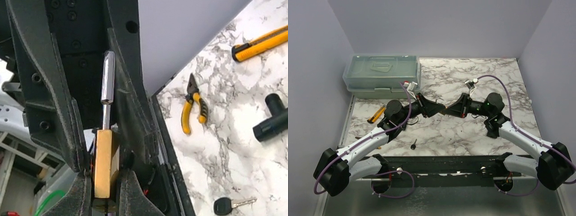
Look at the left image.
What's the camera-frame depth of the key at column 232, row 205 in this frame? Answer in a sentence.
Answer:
The estimated depth of the key at column 232, row 205 from the camera is 40.7cm.
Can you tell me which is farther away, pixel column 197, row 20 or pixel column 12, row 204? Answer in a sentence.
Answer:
When pixel column 197, row 20 and pixel column 12, row 204 are compared by camera distance, the farther is pixel column 12, row 204.
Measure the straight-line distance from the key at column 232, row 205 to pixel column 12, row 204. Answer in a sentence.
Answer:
The 3D distance between the key at column 232, row 205 and pixel column 12, row 204 comes to 266.4cm.
